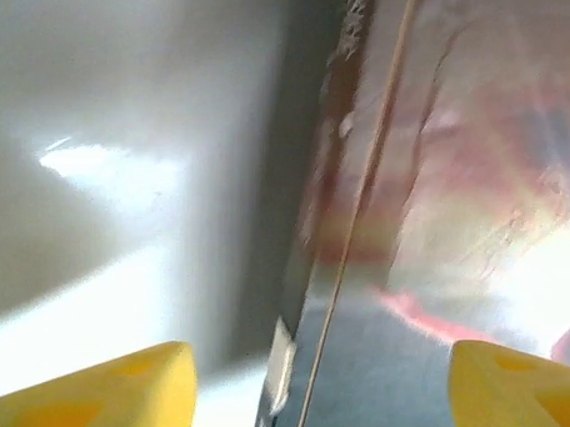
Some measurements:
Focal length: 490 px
Looking at this photo, what's the depth of point (x=378, y=410) (inches)? Return JSON. -> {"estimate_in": 4.5}
I need the actual distance from point (x=126, y=155) to point (x=161, y=305), not the on-screen one. Measure in inches. Return JSON. -> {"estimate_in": 1.7}
Please estimate how far point (x=301, y=398) lies from point (x=78, y=387). Measure in inches. Return JSON. -> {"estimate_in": 2.0}
Is it the case that point (x=26, y=301) lies farther from the camera than point (x=161, y=305)? Return JSON. -> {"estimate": false}
